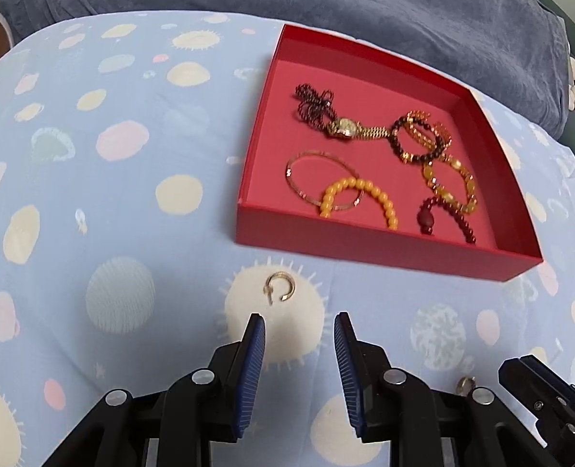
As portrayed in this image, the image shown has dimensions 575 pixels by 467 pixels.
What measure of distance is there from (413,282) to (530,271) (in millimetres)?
168

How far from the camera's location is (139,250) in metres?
0.17

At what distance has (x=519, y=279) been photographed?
0.23m

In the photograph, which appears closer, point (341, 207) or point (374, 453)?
point (374, 453)

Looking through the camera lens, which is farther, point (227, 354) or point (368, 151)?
point (368, 151)

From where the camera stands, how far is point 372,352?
0.09 metres

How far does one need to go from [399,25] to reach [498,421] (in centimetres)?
94.8

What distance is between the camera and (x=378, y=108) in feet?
0.96

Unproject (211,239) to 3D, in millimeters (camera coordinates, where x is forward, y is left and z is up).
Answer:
(187, 49, -3)

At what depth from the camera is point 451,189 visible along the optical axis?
10.10 inches

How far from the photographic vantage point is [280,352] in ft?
0.53

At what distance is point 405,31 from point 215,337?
3.029ft

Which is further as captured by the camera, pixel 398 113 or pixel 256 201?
pixel 398 113

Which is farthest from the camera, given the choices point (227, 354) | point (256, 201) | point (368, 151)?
point (368, 151)

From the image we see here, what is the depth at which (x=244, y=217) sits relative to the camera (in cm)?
15.6

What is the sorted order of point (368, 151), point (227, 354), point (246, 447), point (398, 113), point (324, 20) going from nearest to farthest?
point (227, 354), point (246, 447), point (368, 151), point (398, 113), point (324, 20)

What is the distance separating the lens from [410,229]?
22.3 centimetres

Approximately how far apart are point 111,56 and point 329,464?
17.67 inches

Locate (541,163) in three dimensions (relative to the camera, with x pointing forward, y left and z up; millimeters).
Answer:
(362, -437, 127)

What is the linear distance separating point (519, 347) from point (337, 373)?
18.2cm

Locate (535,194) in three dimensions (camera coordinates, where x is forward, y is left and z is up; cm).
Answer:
(30.8, -35.0, 6.0)

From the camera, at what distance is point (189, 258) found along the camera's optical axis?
0.18 m

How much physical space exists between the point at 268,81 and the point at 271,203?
9.6 centimetres
